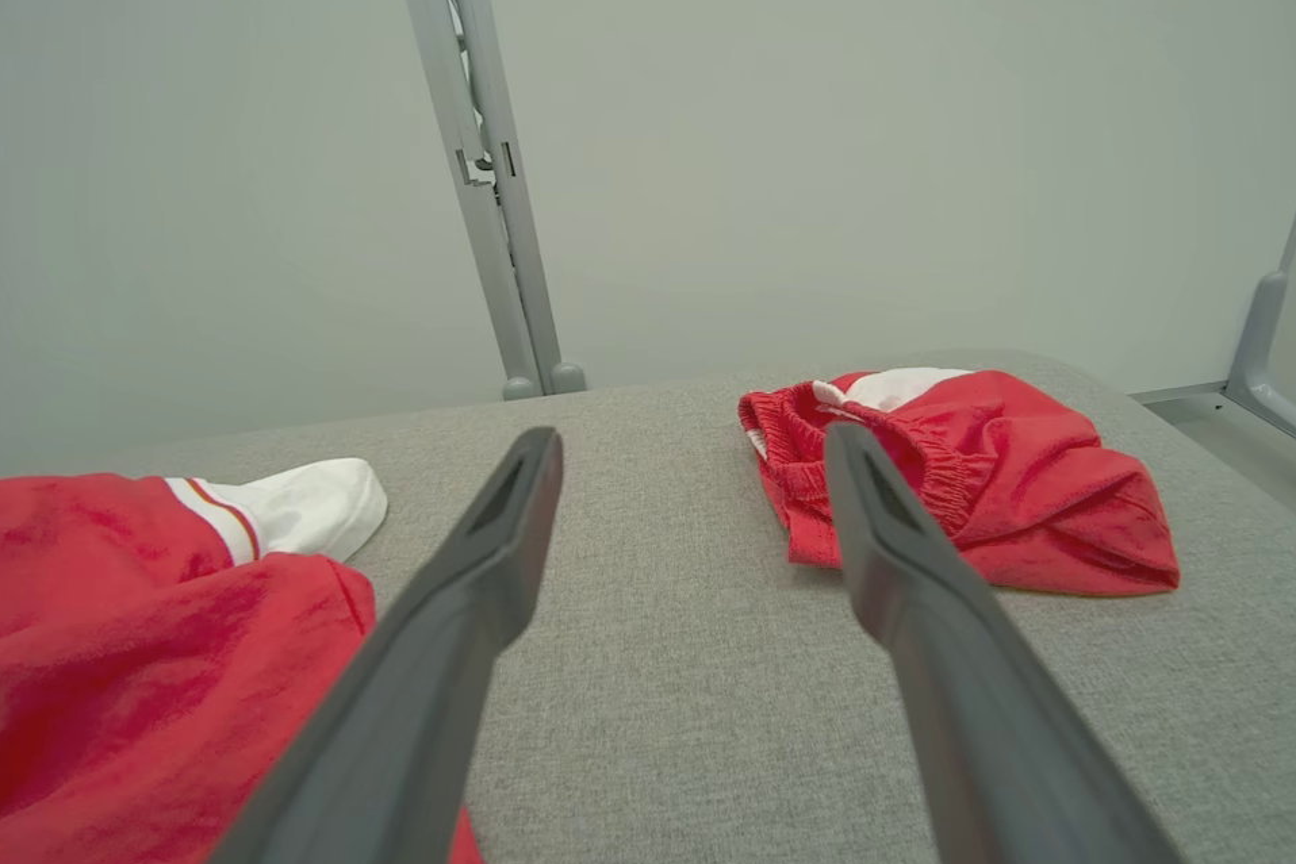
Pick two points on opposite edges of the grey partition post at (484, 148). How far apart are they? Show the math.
Real span: about 7.4 cm
Endpoints: (448, 157), (519, 140)
Apparent span = sqrt((519 - 448)^2 + (157 - 140)^2) = 73 px
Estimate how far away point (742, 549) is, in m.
0.299
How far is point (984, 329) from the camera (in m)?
0.826
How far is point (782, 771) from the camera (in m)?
0.212
